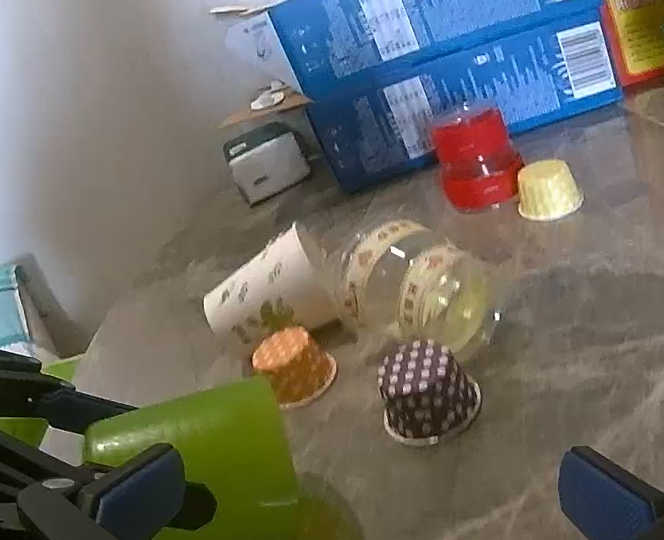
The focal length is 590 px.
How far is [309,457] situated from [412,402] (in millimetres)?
67

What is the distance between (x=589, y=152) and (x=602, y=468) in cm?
41.5

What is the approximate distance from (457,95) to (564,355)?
342 millimetres

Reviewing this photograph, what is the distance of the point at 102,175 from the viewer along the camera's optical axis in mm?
836

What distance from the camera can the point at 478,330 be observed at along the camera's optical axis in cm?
30.4

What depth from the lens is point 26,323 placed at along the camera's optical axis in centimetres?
82.6

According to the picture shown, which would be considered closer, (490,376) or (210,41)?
(490,376)

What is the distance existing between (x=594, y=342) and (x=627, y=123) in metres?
0.306

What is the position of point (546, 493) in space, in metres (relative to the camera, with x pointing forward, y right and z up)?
(0.211, 0.084, -0.088)

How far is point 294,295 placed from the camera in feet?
1.181

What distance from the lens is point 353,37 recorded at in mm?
516

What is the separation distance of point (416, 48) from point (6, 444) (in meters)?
0.478

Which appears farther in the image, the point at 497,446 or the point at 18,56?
the point at 18,56

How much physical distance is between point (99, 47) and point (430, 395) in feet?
2.375

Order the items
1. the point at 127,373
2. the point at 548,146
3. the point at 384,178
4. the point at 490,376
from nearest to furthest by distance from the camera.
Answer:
the point at 490,376 → the point at 127,373 → the point at 548,146 → the point at 384,178

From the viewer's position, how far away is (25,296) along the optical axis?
2.770ft

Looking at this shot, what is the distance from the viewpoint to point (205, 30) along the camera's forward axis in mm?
753

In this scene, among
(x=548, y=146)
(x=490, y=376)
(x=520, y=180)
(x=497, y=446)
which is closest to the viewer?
(x=497, y=446)

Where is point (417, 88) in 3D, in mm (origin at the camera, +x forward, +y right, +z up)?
(542, 79, 173)

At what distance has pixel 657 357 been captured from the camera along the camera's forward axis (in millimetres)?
243

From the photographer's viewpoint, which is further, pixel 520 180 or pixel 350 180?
pixel 350 180

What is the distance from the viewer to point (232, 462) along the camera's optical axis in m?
0.210

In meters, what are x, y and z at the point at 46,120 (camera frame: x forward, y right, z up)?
(0.796, -0.428, 0.227)
